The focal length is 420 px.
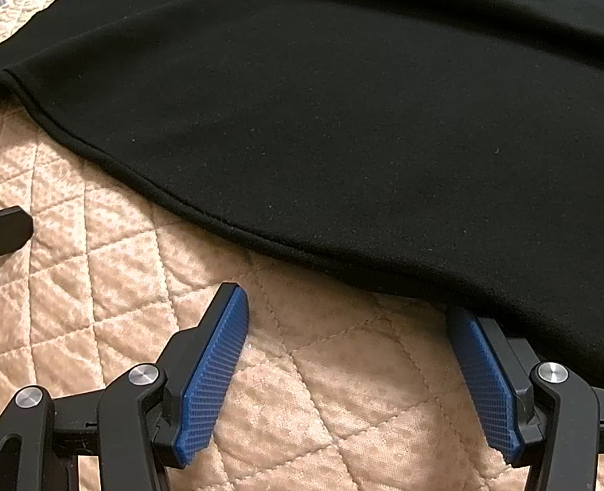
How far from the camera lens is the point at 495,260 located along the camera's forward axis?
11.3cm

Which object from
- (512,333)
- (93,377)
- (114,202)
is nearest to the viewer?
(512,333)

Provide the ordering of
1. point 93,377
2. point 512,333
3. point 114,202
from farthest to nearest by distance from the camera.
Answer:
1. point 114,202
2. point 93,377
3. point 512,333

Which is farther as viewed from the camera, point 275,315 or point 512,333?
point 275,315

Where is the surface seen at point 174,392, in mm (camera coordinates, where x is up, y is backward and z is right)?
(-30, -78, -26)

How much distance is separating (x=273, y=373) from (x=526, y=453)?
0.072 meters

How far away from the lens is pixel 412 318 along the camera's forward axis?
120 mm

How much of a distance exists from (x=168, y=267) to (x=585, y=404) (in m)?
0.125

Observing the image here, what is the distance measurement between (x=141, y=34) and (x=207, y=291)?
15.9 cm

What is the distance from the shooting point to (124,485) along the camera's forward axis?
0.183 feet

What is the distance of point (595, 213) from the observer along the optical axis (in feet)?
0.392

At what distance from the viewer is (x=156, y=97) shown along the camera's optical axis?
7.04 inches

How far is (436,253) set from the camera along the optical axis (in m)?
0.117

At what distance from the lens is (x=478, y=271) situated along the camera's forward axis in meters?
0.109

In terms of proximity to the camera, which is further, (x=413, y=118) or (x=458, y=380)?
(x=413, y=118)

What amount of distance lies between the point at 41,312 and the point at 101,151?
0.243 ft

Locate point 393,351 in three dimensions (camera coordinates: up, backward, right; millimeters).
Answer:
(-31, -116, 26)

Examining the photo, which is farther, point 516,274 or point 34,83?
point 34,83

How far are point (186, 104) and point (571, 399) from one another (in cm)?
17.7

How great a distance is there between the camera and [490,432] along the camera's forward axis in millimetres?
78

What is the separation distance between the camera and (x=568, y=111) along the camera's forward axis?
5.82 inches

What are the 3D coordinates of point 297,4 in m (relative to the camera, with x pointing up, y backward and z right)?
(0.138, -0.211, -0.005)

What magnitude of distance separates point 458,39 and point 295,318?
0.161 m
